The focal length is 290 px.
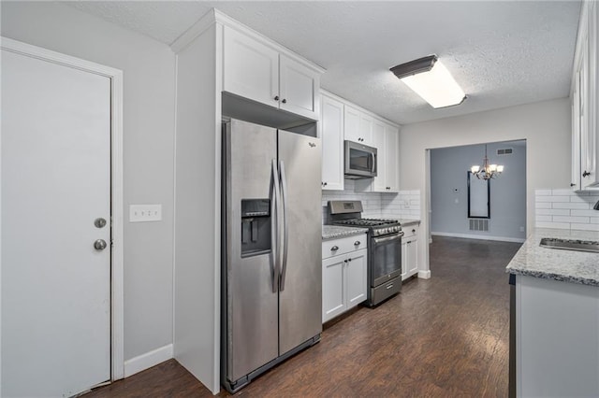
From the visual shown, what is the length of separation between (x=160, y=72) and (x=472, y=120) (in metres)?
3.89

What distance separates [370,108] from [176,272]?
304 centimetres

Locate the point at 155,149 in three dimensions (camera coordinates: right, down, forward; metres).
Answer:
(-1.07, -0.36, 2.17)

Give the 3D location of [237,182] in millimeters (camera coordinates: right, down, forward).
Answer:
(-399, -105, 1873)

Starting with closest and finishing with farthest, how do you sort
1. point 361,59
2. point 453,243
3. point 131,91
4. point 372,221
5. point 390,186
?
point 131,91 < point 361,59 < point 372,221 < point 390,186 < point 453,243

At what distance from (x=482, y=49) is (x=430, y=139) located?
2189mm

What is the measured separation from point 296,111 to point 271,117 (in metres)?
0.26

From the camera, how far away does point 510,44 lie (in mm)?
2219

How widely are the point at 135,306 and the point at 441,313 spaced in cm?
289

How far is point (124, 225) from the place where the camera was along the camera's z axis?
2016mm

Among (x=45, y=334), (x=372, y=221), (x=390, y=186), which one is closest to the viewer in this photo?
(x=45, y=334)

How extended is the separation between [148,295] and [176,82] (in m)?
1.62

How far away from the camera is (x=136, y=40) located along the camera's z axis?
207 centimetres

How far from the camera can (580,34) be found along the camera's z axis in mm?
1935

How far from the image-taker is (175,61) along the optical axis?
2.27 m

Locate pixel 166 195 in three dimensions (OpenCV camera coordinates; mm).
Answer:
(-1013, -25, 2223)

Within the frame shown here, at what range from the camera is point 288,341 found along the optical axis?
7.16ft

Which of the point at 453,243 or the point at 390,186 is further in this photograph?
the point at 453,243

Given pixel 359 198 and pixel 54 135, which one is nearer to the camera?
pixel 54 135

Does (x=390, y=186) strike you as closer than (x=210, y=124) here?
No

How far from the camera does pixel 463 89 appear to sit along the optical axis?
3.13 meters

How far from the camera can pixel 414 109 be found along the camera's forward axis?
3854 millimetres

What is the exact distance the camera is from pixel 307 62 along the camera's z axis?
249cm
